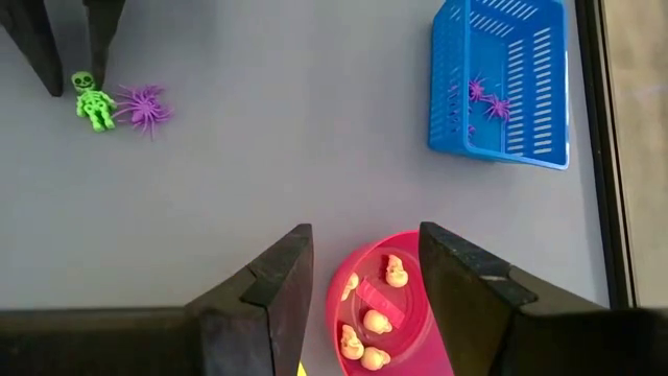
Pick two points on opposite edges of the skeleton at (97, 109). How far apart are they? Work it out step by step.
True size ≈ 3.5 cm
Edges: (72, 81), (112, 127)
Size in the image = √((112 − 72)² + (127 − 81)²) = 61 px
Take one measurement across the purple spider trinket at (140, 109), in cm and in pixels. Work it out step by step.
True size ≈ 2.9 cm
Edges: (131, 124), (154, 86)
Size in the image = √((154 − 131)² + (124 − 86)²) = 44 px
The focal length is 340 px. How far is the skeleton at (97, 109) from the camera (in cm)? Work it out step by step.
Depth = focal length × true size / size in the image = 340 × 3.5 / 61 = 19.5 cm
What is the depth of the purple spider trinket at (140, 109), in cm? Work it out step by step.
Depth = focal length × true size / size in the image = 340 × 2.9 / 44 = 22.4 cm
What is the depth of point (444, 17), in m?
0.287
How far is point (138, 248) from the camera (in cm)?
20.8
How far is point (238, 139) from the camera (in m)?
0.238
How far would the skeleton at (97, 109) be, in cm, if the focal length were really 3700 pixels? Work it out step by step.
Depth = focal length × true size / size in the image = 3700 × 3.5 / 61 = 212.3 cm
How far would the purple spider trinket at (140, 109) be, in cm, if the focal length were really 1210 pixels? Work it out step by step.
Depth = focal length × true size / size in the image = 1210 × 2.9 / 44 = 79.8 cm
